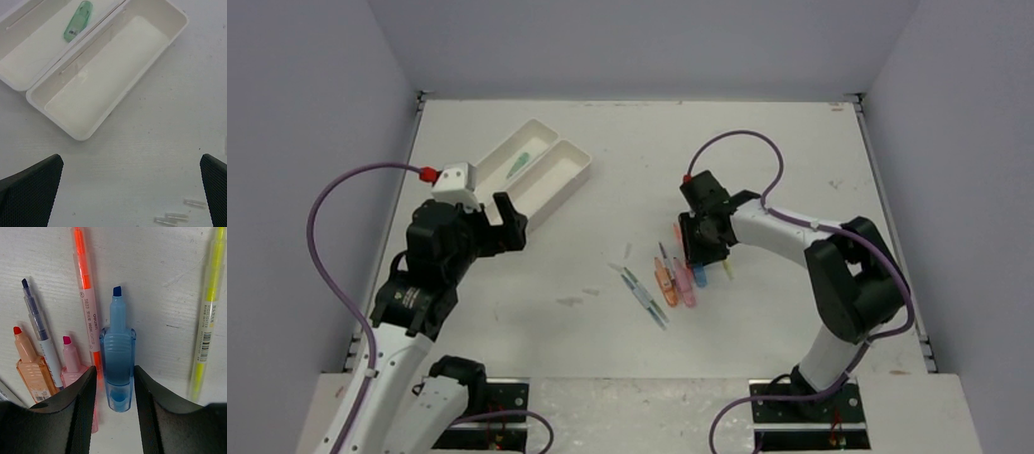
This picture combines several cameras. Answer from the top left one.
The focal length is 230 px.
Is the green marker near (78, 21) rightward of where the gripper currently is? Nope.
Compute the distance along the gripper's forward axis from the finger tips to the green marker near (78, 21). 307 mm.
